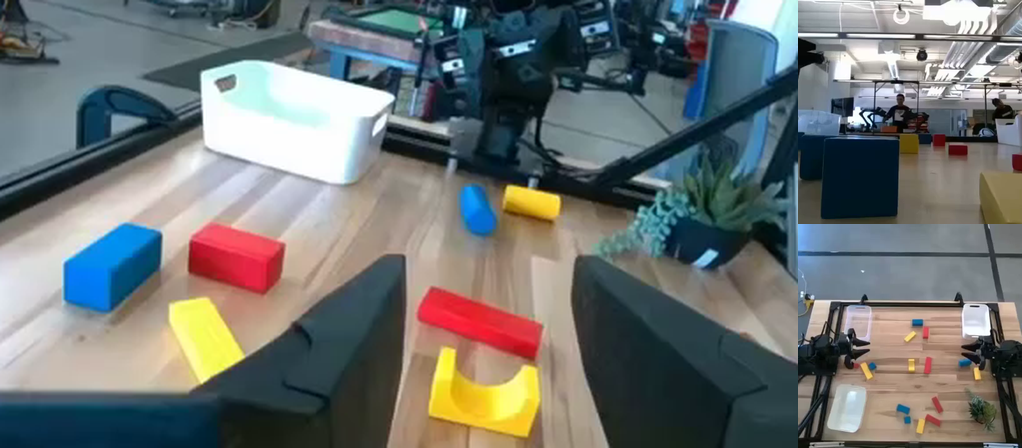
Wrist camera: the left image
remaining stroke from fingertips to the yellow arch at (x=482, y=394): 7.4 inches.
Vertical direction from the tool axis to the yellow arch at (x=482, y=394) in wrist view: Down.
